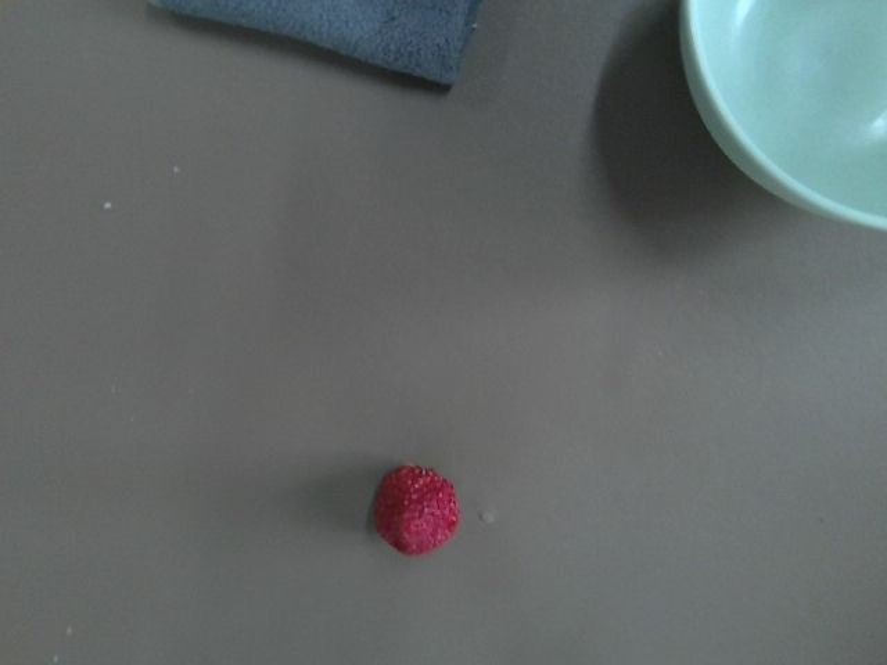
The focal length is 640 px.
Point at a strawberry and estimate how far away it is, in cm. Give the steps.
Pixel: (417, 504)
Endpoints: (417, 466), (417, 554)
Size in the image = 554 - 466 = 88 px
True size ≈ 3.1 cm
Depth = focal length * true size / size in the image = 640 * 3.1 / 88 = 22.5 cm
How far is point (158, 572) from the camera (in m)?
0.263
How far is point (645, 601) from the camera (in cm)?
24.8
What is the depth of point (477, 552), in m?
0.252
